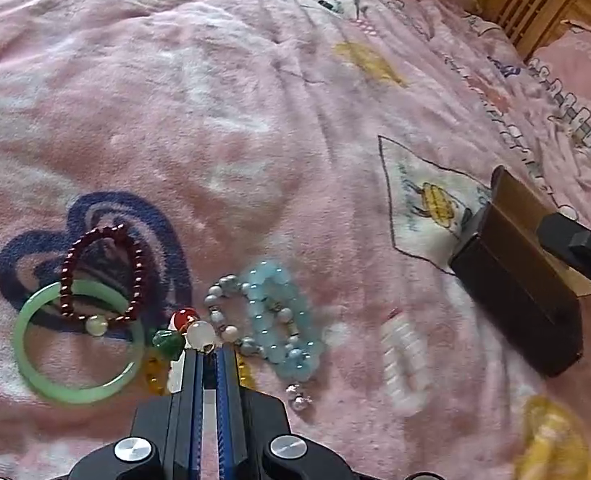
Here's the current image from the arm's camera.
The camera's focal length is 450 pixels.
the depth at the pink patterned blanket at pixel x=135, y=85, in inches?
14.7 in
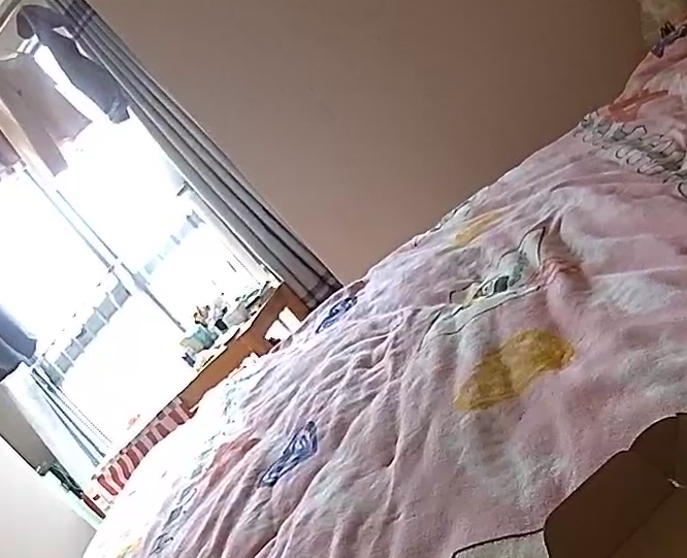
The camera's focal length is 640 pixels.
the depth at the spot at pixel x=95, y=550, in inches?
48.1 in
